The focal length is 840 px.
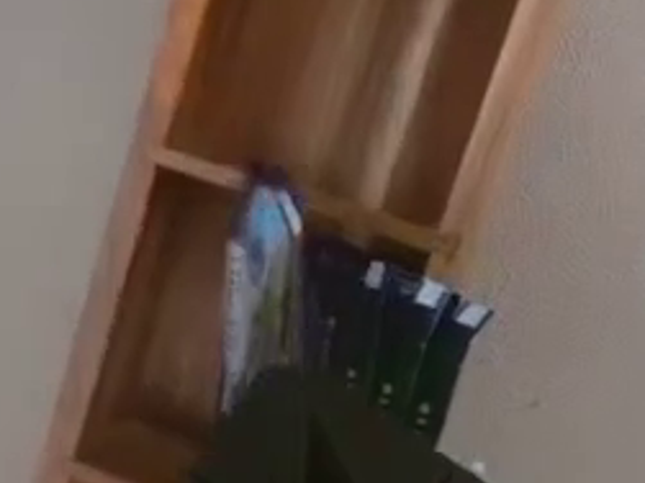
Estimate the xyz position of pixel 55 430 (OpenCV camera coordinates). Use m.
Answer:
(-0.065, 0.046, 0.194)

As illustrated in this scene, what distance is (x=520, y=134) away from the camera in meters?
0.224

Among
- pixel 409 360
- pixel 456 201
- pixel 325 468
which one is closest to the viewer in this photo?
pixel 325 468

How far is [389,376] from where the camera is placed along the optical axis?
15.9 centimetres

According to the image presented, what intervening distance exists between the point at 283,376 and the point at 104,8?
168mm

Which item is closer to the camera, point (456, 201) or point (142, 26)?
point (456, 201)

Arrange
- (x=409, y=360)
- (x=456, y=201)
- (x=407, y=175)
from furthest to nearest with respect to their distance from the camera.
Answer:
(x=407, y=175)
(x=456, y=201)
(x=409, y=360)

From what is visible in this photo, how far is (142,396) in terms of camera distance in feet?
0.743

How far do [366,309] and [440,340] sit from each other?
15 millimetres

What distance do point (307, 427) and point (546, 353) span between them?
0.154 m

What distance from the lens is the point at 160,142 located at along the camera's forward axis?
18.6 cm

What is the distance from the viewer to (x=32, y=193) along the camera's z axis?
0.241m

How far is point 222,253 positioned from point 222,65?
5.0 cm

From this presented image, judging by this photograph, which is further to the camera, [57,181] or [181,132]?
[57,181]

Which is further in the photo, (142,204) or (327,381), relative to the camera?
(142,204)

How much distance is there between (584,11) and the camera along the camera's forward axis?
0.222 meters

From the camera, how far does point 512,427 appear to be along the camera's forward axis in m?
0.230

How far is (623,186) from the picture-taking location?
0.224 metres

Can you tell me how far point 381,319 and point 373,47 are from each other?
89 millimetres

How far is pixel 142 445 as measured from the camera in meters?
0.213

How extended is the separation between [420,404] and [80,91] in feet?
0.458

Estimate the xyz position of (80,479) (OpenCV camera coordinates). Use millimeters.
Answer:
(-58, 57, 193)

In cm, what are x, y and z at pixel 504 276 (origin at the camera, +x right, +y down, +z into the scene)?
(4.7, 0.9, 22.8)
